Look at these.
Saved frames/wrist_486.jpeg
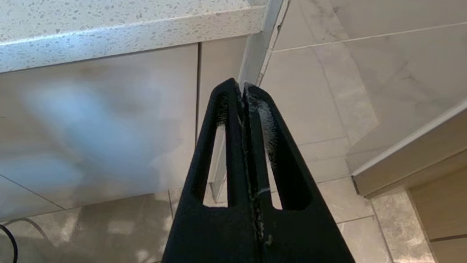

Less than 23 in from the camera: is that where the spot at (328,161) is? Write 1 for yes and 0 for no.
0

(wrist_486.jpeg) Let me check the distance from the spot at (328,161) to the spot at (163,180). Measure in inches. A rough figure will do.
15 in

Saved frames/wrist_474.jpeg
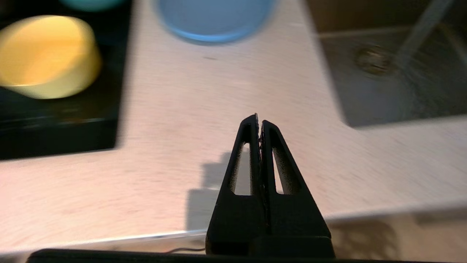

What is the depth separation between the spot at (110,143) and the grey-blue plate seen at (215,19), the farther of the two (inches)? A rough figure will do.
3 in

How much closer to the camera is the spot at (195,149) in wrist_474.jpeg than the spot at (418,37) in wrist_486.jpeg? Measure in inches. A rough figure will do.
4 in

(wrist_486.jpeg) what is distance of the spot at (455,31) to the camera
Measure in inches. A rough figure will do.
16 in

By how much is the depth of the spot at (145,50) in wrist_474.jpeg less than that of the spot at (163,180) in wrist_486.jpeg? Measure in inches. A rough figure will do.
22 in

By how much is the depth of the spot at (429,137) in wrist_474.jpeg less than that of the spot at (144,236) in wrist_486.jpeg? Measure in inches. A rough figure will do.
28 in

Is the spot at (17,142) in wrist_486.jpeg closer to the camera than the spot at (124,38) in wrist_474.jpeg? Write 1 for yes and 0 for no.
0

